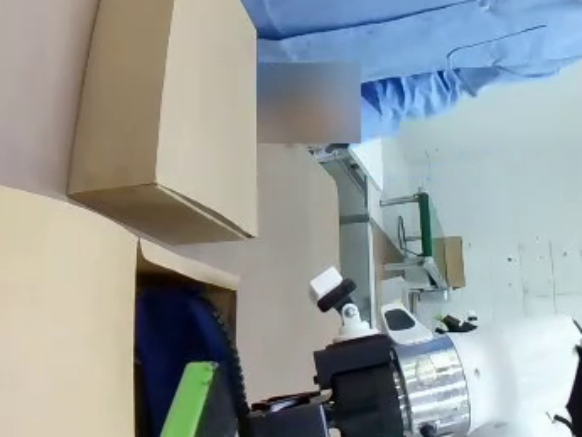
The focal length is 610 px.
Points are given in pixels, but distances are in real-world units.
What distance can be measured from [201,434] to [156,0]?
0.445 m

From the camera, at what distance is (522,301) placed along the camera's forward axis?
3.552 m

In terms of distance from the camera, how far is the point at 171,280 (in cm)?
51.6

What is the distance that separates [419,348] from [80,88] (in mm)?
355

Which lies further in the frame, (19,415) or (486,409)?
(486,409)

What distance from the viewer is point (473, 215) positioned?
385.3 centimetres

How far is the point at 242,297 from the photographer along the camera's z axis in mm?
790

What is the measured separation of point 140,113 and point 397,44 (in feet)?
1.504

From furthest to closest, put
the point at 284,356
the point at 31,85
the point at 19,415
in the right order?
the point at 284,356 → the point at 31,85 → the point at 19,415

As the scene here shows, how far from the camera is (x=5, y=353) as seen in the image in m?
0.287

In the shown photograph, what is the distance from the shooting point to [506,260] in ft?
12.034

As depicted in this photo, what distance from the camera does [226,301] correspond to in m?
0.574

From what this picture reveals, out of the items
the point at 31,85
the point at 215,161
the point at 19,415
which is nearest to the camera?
the point at 19,415

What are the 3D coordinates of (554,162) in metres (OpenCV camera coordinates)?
(1.728, -0.370, 3.767)

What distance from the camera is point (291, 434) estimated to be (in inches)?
17.83

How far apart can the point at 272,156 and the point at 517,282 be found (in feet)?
10.007

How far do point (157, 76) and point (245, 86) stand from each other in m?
0.157

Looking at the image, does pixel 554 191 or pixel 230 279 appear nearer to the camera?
pixel 230 279

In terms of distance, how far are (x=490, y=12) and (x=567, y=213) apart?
3.243 meters

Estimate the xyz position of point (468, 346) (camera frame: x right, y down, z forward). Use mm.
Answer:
(143, 106, 478)

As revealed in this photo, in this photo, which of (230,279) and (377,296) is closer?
(230,279)

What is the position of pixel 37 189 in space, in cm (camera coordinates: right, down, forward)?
(-19.3, -2.1, 43.9)

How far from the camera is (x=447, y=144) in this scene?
4.044 metres
